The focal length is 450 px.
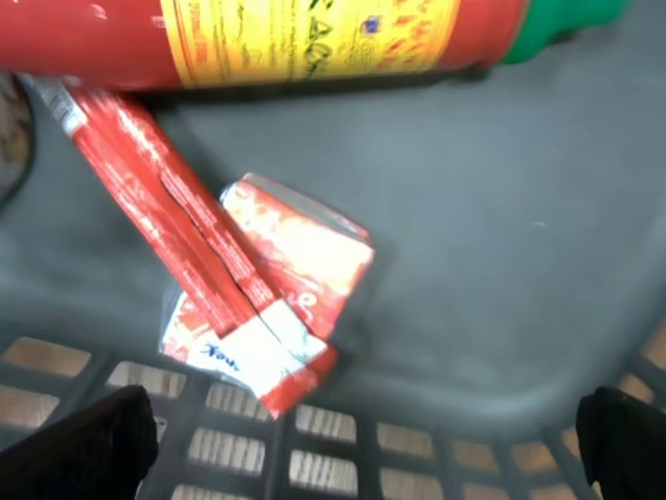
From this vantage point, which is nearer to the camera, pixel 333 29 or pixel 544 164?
pixel 333 29

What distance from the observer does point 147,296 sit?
0.624ft

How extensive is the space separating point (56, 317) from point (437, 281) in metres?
0.16

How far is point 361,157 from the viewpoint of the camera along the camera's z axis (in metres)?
0.17

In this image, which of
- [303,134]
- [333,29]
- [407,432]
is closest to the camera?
[333,29]

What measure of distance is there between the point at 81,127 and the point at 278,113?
2.49 inches

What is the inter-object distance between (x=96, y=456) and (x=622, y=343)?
0.21 metres

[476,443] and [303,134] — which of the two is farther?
[476,443]

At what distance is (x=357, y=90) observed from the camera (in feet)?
0.54

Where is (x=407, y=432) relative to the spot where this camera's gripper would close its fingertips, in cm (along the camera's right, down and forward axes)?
(2.6, 4.9, 10.7)

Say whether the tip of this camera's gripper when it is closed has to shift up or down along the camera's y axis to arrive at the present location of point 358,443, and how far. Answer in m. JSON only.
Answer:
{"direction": "down", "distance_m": 0.047}

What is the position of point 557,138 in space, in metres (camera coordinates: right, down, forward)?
(0.089, -0.044, 0.171)

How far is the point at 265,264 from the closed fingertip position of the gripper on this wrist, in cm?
7.7

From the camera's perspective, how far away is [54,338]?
18.3 centimetres

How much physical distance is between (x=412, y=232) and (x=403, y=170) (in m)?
0.03

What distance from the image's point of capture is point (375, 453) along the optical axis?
7.34 inches

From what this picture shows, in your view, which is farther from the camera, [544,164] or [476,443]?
[476,443]

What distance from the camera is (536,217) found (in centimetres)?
18.2

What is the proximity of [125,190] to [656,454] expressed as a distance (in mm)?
153

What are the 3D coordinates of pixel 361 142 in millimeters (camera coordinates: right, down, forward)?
(11, -41, 172)

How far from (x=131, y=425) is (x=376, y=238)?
0.12m

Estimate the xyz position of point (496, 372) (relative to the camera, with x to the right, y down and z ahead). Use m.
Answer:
(0.077, 0.058, 0.207)

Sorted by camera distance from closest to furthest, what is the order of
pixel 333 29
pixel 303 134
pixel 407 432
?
1. pixel 333 29
2. pixel 303 134
3. pixel 407 432

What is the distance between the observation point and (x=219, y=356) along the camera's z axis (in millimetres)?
169

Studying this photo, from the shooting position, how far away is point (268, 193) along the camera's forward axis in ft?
0.52

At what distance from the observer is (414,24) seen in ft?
0.39

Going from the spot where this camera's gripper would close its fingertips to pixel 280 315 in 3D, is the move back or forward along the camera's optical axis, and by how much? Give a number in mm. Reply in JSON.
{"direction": "forward", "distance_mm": 59}
